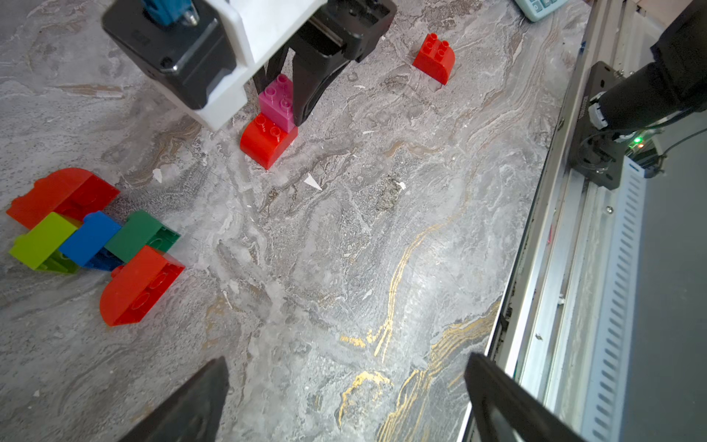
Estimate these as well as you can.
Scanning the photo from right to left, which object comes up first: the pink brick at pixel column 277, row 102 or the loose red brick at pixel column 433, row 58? the loose red brick
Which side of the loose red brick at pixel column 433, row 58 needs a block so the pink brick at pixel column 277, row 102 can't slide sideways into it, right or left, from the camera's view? left
